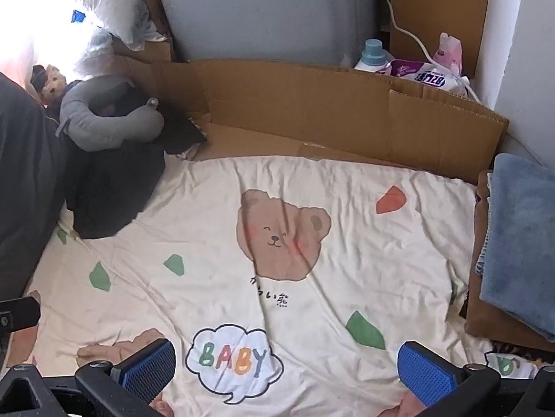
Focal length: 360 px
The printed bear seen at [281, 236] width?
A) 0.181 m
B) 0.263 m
A
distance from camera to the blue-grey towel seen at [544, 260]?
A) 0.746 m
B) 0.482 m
B
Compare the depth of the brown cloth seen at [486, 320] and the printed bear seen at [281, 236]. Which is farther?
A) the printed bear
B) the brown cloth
A
